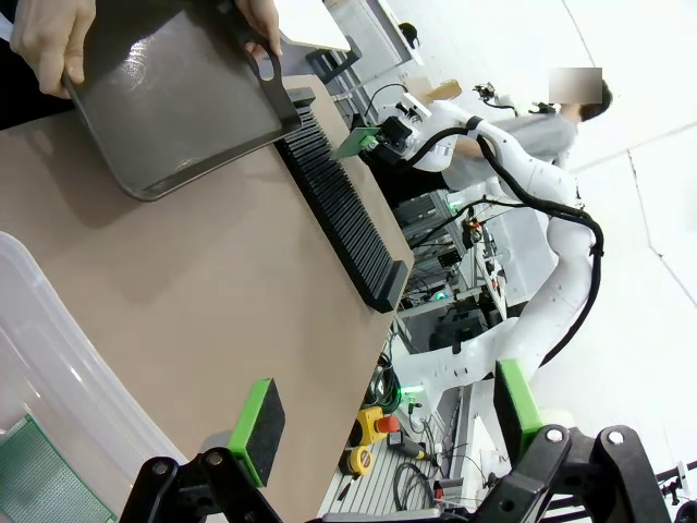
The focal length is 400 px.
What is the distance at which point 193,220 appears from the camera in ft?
1.555

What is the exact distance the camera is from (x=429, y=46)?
3546mm

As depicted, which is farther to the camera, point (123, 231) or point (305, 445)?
point (305, 445)

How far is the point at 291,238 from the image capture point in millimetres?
653

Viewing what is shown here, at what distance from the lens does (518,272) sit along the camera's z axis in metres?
2.525

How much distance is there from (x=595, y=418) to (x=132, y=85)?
3.399 meters

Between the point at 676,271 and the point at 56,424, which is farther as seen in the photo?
the point at 676,271

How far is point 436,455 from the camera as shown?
1.138 meters

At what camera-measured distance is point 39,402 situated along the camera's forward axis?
0.802 ft

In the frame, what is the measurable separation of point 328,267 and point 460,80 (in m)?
3.692

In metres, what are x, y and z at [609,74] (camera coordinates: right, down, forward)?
(2.691, -1.985, 3.094)

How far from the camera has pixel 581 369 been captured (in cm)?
306.9

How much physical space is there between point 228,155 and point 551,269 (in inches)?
96.48

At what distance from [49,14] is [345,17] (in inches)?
160.78

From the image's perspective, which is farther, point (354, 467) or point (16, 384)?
point (354, 467)

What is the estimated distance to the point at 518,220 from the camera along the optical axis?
8.339 feet

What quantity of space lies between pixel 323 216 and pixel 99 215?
443mm

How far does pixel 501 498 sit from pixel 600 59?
4.486 meters

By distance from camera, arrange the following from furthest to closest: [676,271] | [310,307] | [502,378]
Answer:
[676,271]
[310,307]
[502,378]

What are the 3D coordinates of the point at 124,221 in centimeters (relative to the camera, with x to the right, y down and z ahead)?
(-24.3, -5.0, 38.2)

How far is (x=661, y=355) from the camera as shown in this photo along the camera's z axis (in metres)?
2.567

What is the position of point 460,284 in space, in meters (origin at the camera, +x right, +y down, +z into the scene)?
(0.873, 0.135, 2.996)

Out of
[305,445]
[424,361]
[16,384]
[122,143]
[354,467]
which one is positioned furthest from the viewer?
[424,361]
